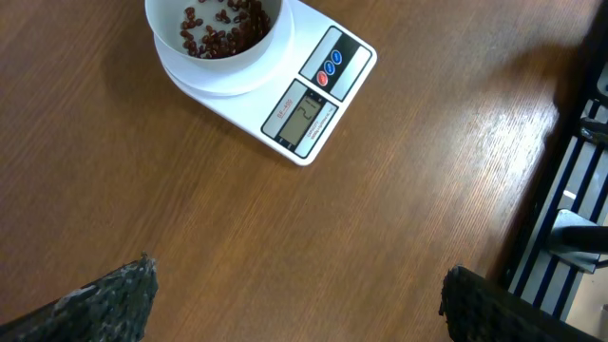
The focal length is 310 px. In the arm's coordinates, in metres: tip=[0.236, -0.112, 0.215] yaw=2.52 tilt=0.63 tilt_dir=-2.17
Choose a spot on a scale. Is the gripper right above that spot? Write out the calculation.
Scale: at (304, 104)
Going straight down, the gripper lands at: (307, 242)
Error right in the image: about -0.003 m
Error up in the image: about 0.142 m
Image right, in the arm's axes = (cos(yaw), sin(yaw)) = (cos(2.52), sin(2.52)) = (-0.813, 0.582)
Image up, in the arm's axes = (-sin(yaw), cos(yaw)) = (-0.582, -0.813)
Move = error right * image right + error up * image up = -0.003 * (-0.813, 0.582) + 0.142 * (-0.582, -0.813) = (-0.080, -0.117) m
New position = tip + move = (0.236, -0.112) + (-0.080, -0.117) = (0.156, -0.229) m
Length of the move = sqrt((-0.080)^2 + (-0.117)^2) = 0.142 m
Lined up (within 0.02 m)? 0.142 >= 0.02, so no
